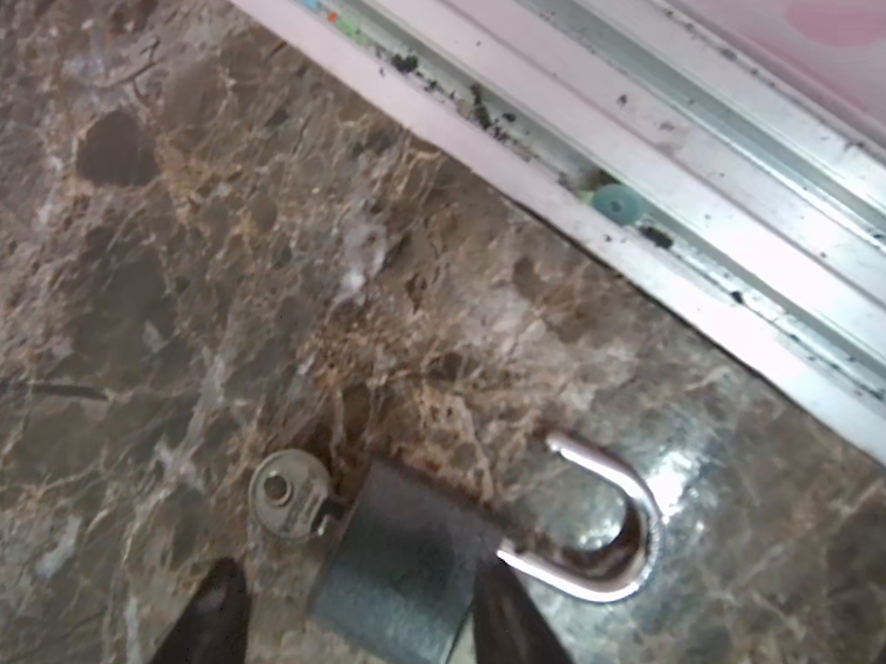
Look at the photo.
State whether the shackle appears to the right or left of the fingertips in the image.
right
Compared with the shackle, is the grey padlock further right or left in the photo?
left
In terms of the image's left and right, which way does the silver key go to reach the shackle?
right
